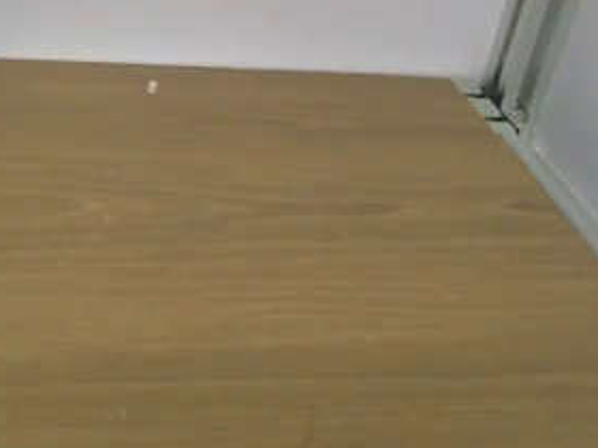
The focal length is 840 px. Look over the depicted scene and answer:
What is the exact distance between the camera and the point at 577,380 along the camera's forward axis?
0.980 ft

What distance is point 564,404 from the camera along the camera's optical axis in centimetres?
28.8

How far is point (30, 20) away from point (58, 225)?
182 mm

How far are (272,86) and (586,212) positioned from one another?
17.8 cm

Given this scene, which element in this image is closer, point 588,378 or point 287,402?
point 287,402

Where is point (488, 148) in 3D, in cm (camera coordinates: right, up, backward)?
(9.4, 3.8, -43.2)

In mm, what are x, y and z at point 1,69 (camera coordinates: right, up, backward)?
(-155, 81, -420)

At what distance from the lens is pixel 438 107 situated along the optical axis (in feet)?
1.52

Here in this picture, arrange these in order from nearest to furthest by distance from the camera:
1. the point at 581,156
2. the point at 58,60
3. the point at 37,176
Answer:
the point at 37,176 < the point at 58,60 < the point at 581,156

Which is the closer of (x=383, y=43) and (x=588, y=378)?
(x=588, y=378)

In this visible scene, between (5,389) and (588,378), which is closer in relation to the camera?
(5,389)

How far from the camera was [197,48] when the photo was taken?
0.48 meters

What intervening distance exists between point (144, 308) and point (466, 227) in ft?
0.49

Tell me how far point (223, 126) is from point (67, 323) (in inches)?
6.27

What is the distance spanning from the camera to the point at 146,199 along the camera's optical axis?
345mm

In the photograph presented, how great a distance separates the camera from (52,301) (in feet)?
0.93

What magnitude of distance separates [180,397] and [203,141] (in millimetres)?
163

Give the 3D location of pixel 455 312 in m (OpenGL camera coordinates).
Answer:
(0.057, -0.033, -0.319)

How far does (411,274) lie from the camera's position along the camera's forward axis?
333mm

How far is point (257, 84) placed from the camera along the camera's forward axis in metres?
0.45

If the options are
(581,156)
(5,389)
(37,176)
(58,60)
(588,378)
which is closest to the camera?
(5,389)

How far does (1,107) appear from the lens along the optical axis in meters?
0.39

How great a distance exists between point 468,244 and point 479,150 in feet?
0.28
